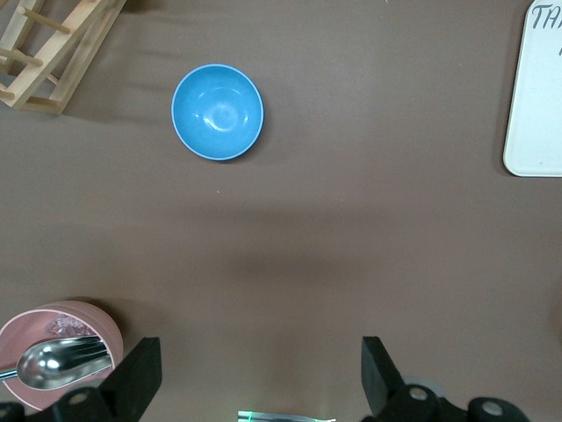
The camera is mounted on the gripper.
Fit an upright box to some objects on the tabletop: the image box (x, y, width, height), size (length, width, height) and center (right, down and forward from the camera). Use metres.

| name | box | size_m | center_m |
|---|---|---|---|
| blue bowl | [171, 64, 92, 96] | [0.132, 0.131, 0.048] | [-0.094, -0.149, 0.525] |

